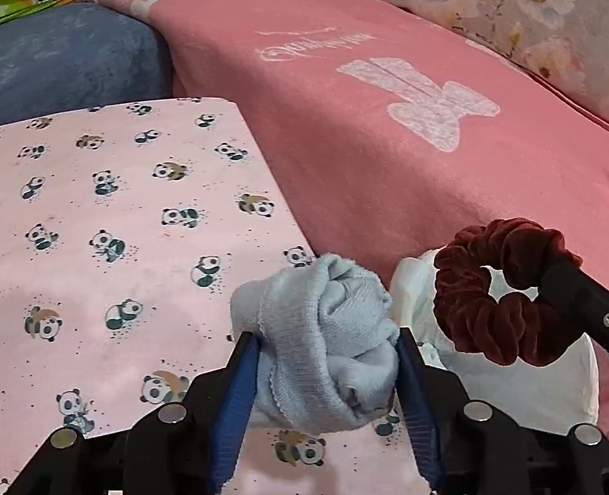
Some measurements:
The z-distance from the camera to the rolled grey sock located at column 318, row 345 is 106 millimetres.
Of pixel column 331, row 414 and pixel column 282, row 481, the one sitting further away is pixel column 282, row 481.
Measured from the camera, pixel column 270, row 188 is 389 millimetres away.
